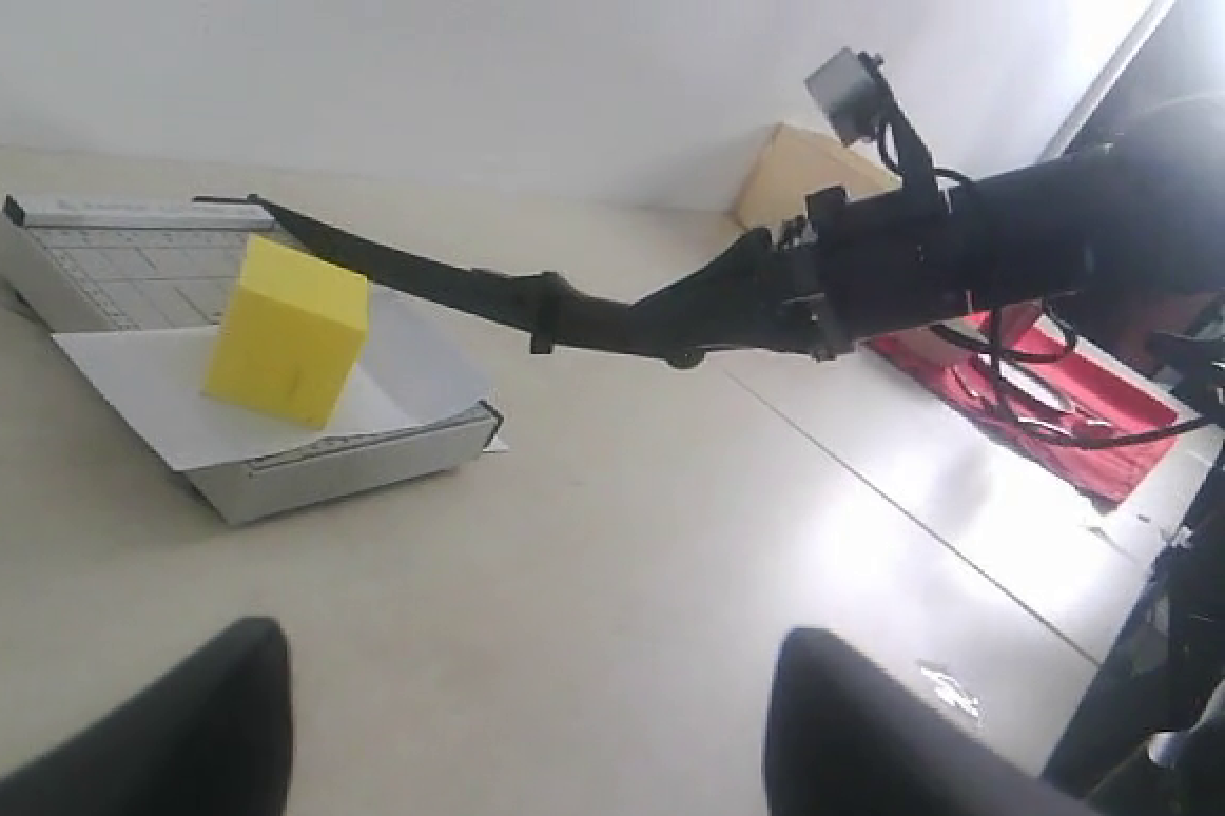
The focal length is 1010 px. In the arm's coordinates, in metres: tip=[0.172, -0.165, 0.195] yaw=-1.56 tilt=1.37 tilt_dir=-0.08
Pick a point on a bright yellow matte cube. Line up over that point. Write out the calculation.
Bright yellow matte cube: at (294, 325)
Going straight down, the gripper lands: below the picture
Offset right in the picture ≈ -0.049 m
Offset up in the picture ≈ 0.341 m
Picture right, in the arm's axes = (cos(yaw), sin(yaw)) = (cos(-1.56), sin(-1.56)) = (0.011, -1.000)
Picture up, in the arm's axes = (-sin(yaw), cos(yaw)) = (1.000, 0.011)
Move = offset right · picture right + offset up · picture up = -0.049 · (0.011, -1.000) + 0.341 · (1.000, 0.011) = (0.340, 0.053) m
New position = tip + move = (0.172, -0.165) + (0.340, 0.053) = (0.512, -0.112) m
Length of the move = √(0.340² + 0.053²) = 0.344 m
Lined up before moving (within 0.02 m)? 0.344 ≥ 0.02, so no
